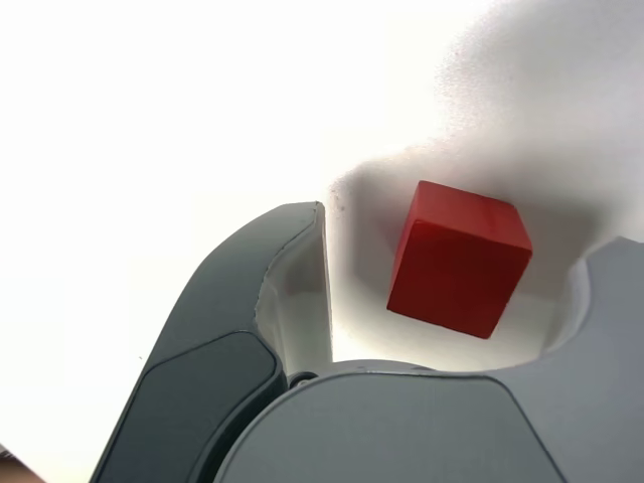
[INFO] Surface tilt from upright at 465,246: 88°
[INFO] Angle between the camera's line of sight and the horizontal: 58°
